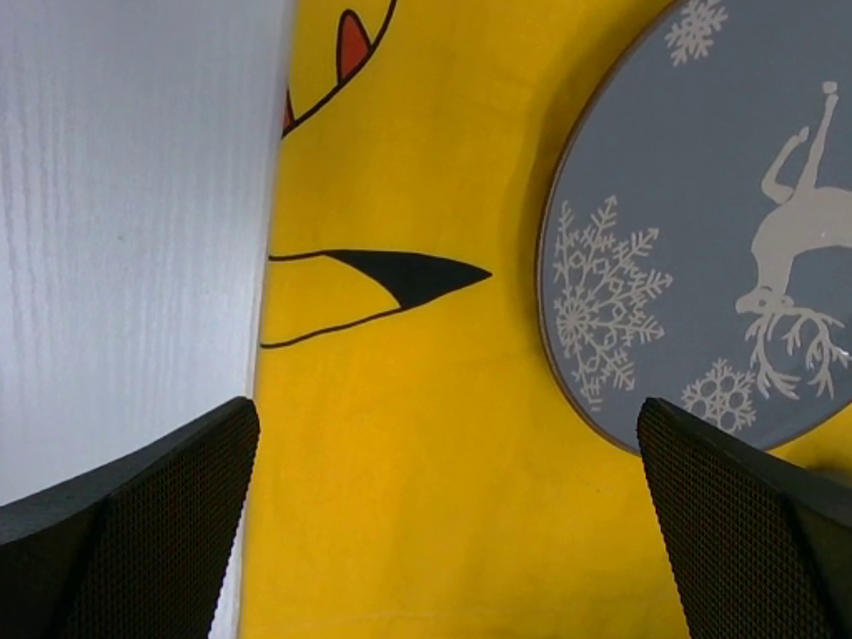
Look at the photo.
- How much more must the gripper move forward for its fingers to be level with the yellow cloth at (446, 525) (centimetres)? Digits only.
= 4.2
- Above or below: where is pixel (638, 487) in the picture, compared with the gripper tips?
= below
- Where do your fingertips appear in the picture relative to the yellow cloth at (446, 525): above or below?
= above
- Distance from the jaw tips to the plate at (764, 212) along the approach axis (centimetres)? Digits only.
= 12.9
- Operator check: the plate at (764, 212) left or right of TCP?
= right
